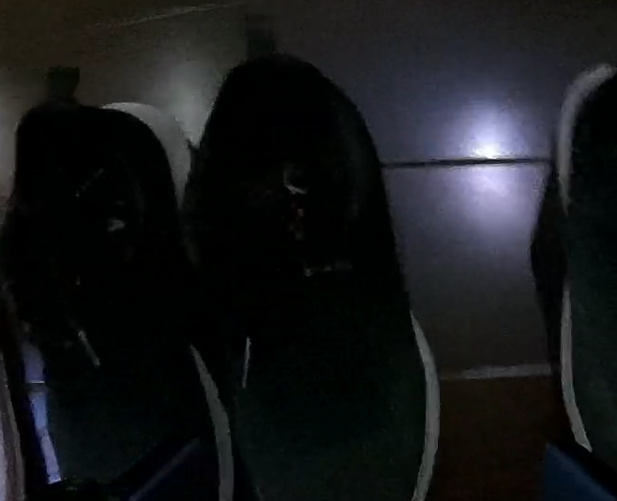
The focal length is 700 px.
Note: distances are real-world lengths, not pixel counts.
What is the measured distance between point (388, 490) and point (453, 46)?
27.1 centimetres

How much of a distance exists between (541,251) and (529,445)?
11.2 cm

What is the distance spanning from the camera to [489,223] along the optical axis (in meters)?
0.40

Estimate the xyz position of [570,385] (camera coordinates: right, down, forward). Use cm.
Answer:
(13.9, 7.1, 35.0)

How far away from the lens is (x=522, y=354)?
37.9cm

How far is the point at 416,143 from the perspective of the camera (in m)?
0.41

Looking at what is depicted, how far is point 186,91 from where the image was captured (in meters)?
0.44

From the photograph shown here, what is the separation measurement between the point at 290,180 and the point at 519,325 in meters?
0.16

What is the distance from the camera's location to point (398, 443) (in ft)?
1.14

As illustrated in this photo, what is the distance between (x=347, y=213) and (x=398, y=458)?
0.419ft

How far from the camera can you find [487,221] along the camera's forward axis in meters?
0.40

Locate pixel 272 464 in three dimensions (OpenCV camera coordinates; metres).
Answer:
(-0.020, 0.109, 0.348)

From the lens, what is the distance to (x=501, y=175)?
40.4cm

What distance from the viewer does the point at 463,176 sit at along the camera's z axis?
0.41m

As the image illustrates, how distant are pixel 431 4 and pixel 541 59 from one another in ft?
0.26

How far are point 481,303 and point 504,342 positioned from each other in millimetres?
25

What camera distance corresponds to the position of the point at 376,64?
429 mm

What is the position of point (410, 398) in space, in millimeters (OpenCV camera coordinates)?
(52, 76, 352)
